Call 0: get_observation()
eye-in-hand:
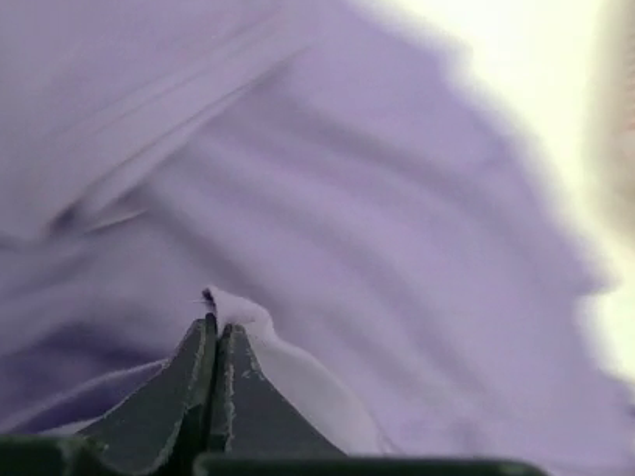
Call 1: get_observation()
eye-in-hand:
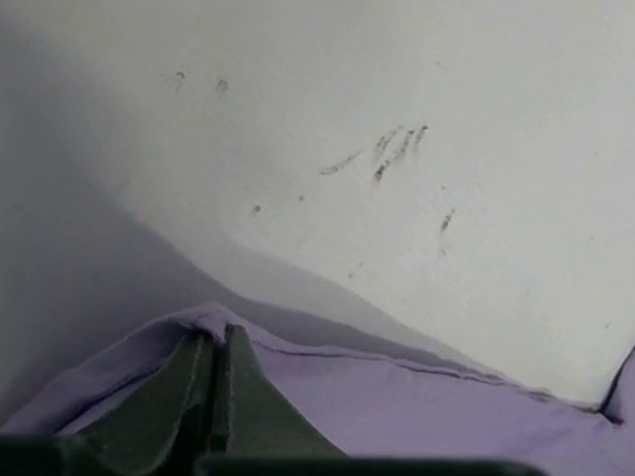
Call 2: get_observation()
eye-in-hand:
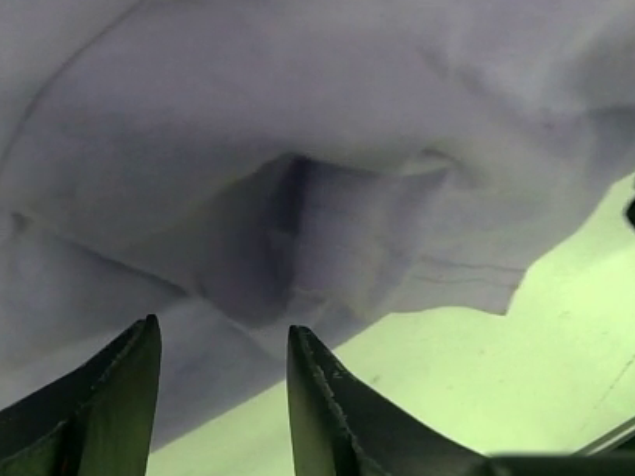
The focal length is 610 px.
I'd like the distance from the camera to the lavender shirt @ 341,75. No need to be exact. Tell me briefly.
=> Estimated at 14cm.
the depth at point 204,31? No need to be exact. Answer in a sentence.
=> I'd say 13cm.
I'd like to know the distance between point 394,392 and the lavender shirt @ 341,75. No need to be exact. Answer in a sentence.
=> The distance is about 14cm.
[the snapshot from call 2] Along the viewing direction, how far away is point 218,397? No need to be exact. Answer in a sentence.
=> The camera is 17cm from point 218,397.
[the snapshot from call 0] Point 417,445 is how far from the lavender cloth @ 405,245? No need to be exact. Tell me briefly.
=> Just about 11cm.
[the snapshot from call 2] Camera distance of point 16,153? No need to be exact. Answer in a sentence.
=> Point 16,153 sits about 11cm away.
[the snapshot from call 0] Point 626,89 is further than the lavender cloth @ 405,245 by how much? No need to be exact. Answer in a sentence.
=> Depth difference is 14cm.
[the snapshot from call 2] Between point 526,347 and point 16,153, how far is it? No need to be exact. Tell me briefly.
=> About 23cm.
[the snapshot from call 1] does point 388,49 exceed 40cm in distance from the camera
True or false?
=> false
